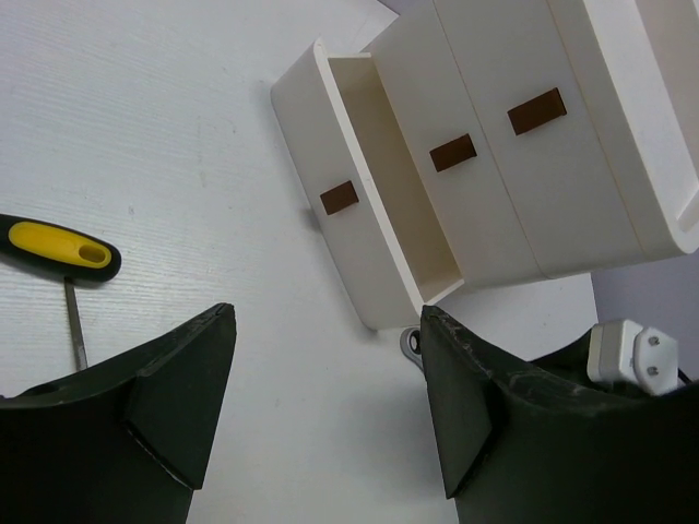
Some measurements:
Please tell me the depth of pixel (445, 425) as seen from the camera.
roughly 11.2 cm
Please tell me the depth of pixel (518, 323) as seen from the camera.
roughly 59.8 cm
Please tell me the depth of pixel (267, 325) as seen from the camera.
roughly 36.4 cm
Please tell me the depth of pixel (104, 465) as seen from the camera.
roughly 7.0 cm
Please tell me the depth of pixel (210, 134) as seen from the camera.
roughly 36.8 cm
